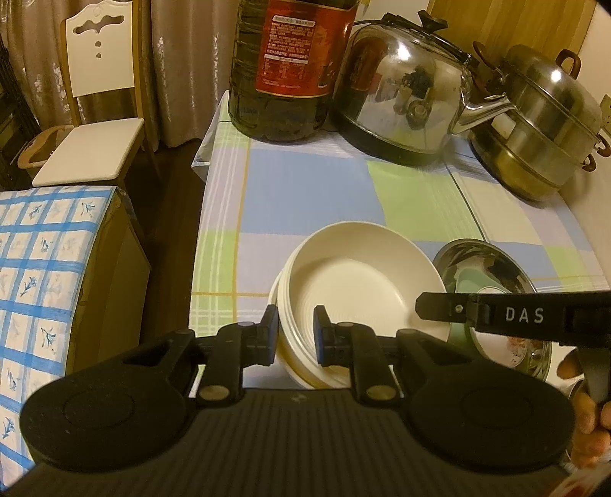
> How far does the oil bottle near <290, 69> lie from the point of view of this shot? A rough figure will do.
Roughly 12 in
> Who's closer to the camera, the checked desk near <306, 199> or pixel <144, 308>?
The checked desk near <306, 199>
> Given 11 in, is pixel <426, 173> nearer the camera than that?
No
